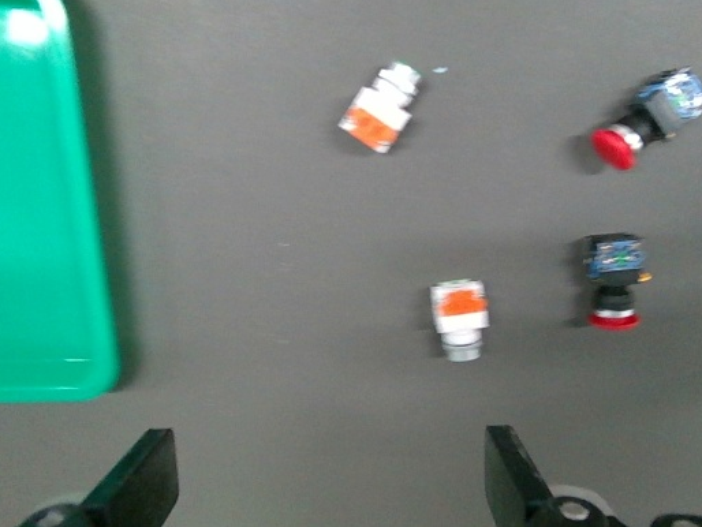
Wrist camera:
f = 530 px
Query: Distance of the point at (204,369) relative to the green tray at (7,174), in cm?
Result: about 22.1 cm
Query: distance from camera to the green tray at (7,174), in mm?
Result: about 420 mm
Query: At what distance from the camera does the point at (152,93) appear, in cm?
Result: about 40.4 cm
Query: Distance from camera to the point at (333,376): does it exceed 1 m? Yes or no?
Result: no
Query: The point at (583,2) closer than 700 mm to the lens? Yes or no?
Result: yes
